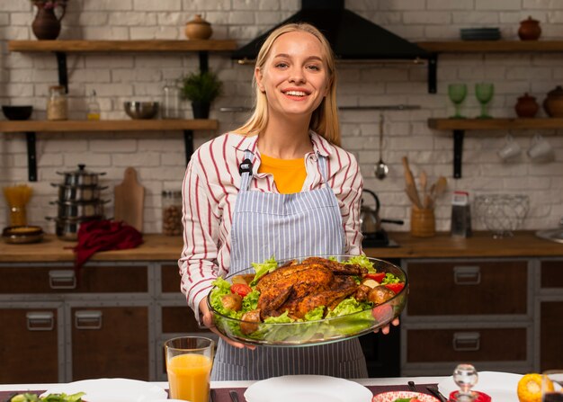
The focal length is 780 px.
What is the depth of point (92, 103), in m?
4.461
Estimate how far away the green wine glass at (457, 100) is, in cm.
435.9
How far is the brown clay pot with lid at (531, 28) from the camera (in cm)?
437.9
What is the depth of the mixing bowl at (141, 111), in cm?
434.4
